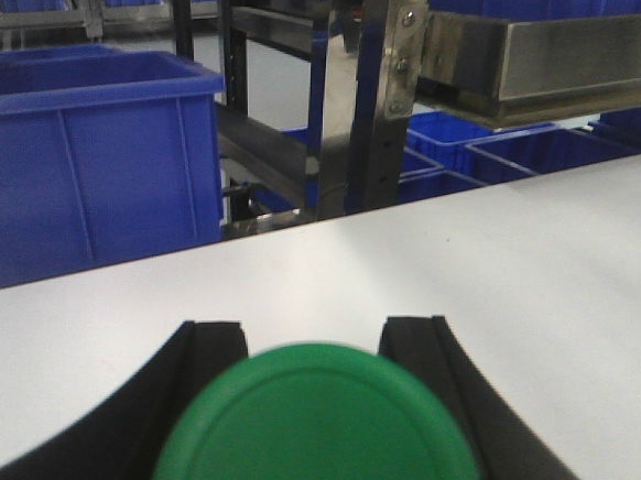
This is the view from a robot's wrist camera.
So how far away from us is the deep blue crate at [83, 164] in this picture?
Roughly 47.5 cm from the viewpoint.

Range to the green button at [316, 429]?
The camera is 7.9 cm from the green button at [316, 429].

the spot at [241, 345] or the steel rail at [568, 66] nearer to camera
The spot at [241, 345] is in front.

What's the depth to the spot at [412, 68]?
I'd estimate 60.9 cm.

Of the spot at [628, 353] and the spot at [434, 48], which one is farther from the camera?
the spot at [434, 48]

